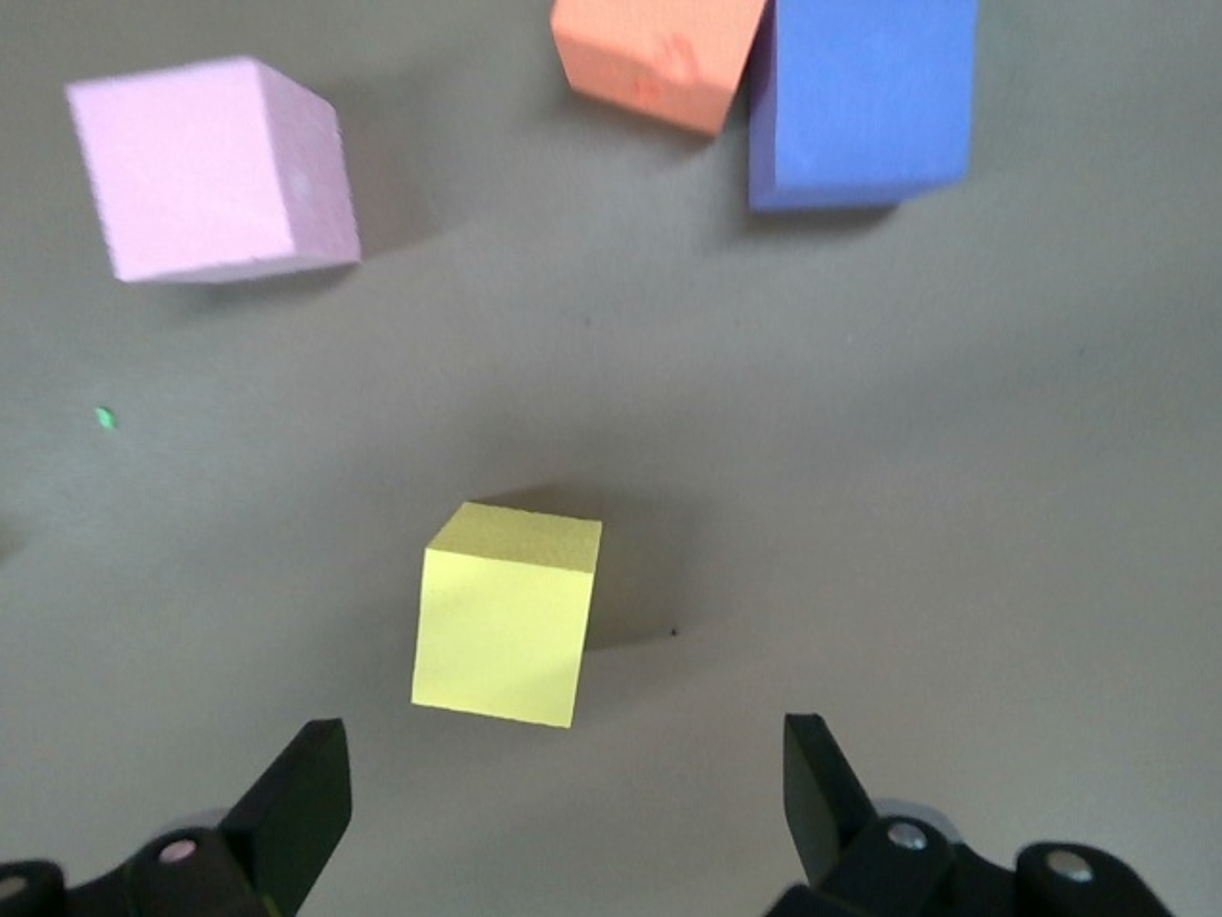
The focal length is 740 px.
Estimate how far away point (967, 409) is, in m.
0.298
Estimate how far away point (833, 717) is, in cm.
33.1
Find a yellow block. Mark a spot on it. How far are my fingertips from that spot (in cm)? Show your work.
Where the fingertips would meet: at (567, 730), depth ≈ 16.4 cm
Yellow block: at (505, 610), depth ≈ 26.2 cm
Forward = object depth − fingertip depth = 26.2 − 16.4 = 9.8 cm
Right of the fingertips ≈ -2.8 cm
Down from the fingertips ≈ -0.7 cm
Straight-line distance = √(forward² + right² + down²) = √(9.8² + (-2.8)² + (-0.7)²) = 10.2 cm
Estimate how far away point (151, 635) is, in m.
0.333
